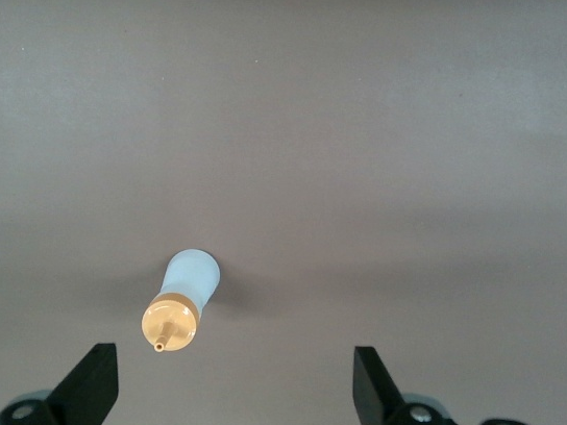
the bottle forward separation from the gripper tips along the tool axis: 8.4 in.
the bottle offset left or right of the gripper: Left 3.0 in.
